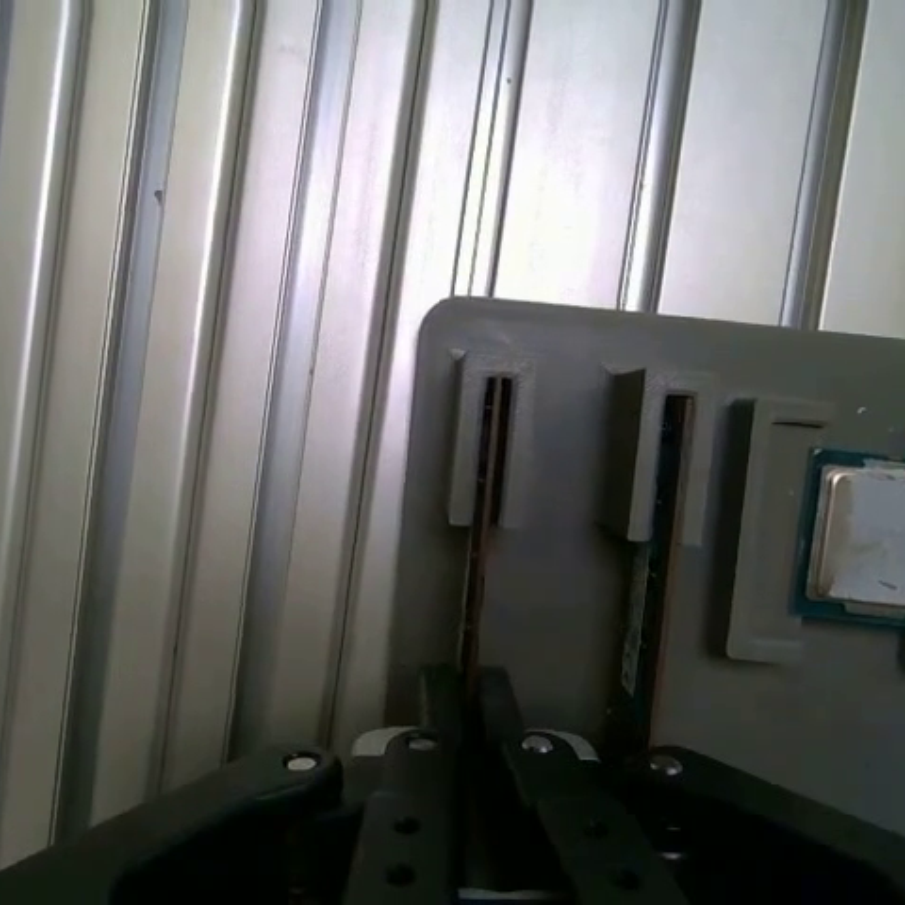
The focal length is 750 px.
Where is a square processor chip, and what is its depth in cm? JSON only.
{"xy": [881, 532], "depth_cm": 15.8}
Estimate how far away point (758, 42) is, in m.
0.170
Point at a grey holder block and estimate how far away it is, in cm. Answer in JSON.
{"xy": [762, 626], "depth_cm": 16.2}
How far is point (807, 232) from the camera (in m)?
0.172
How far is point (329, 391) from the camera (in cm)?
17.3
